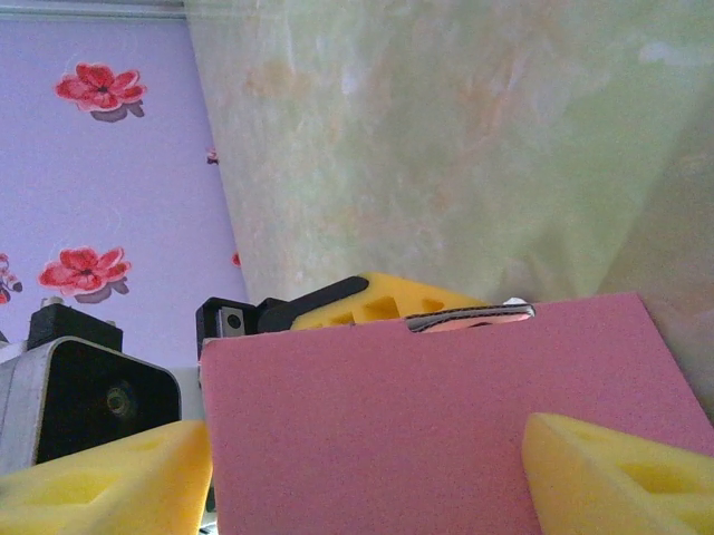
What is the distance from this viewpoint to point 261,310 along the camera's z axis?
180 mm

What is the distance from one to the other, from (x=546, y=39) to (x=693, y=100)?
0.171 ft

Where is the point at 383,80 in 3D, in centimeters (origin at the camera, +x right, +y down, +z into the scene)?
(1.2, -10.1, 23.3)

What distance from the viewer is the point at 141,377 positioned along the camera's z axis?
116 mm

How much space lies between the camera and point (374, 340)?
4.10 inches

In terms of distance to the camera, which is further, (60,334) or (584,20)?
(584,20)

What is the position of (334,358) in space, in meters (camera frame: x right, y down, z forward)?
(-0.006, 0.021, 0.101)

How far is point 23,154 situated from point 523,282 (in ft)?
2.336

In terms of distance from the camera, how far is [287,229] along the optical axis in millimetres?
440

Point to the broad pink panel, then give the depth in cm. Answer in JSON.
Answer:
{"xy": [425, 412], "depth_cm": 9.8}

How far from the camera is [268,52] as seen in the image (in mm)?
382

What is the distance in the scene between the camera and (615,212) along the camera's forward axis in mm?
135

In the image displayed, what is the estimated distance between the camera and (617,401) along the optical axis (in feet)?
0.360

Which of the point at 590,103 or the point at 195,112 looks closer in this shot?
the point at 590,103

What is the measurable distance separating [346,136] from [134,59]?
56.0 cm

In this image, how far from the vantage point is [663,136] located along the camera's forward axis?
0.389 ft

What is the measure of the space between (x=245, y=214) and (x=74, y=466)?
1.776 feet

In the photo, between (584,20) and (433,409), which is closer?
(433,409)
